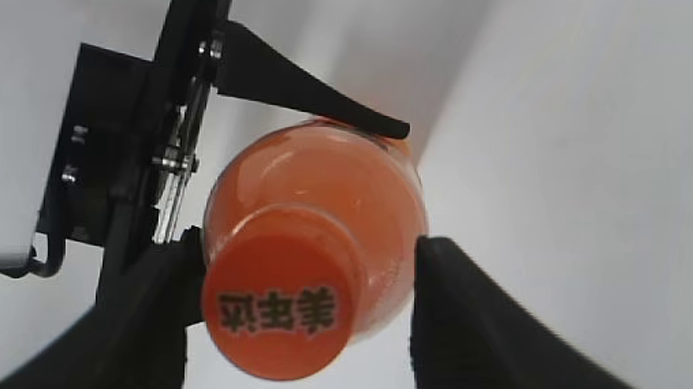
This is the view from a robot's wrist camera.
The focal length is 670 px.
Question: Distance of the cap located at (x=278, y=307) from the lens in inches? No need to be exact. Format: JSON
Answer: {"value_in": 5}

